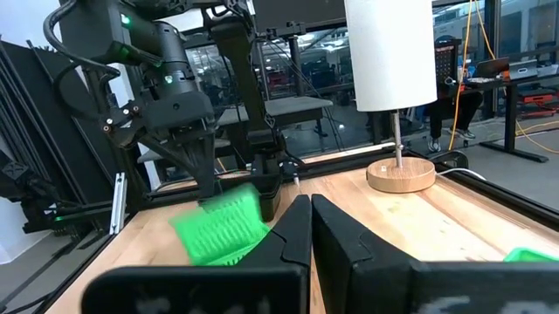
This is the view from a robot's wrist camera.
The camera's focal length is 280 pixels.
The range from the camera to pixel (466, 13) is 3328 mm.
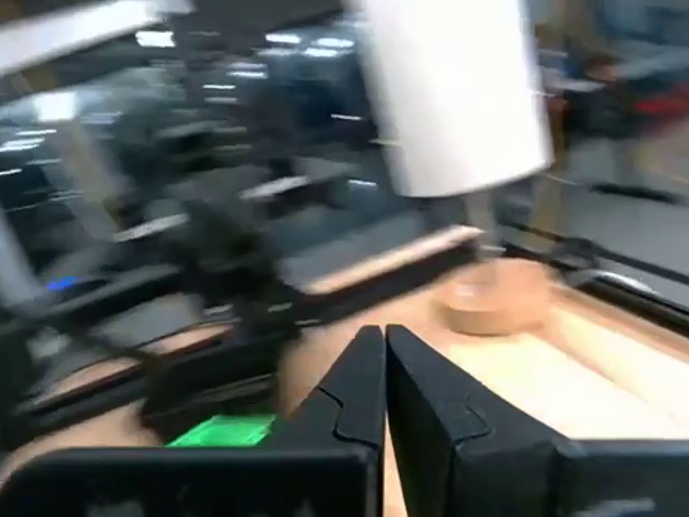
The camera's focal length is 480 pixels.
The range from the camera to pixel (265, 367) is 561 mm.
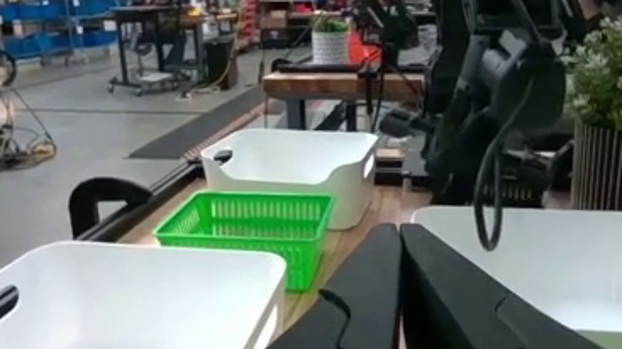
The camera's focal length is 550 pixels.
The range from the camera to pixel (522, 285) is 468 mm.
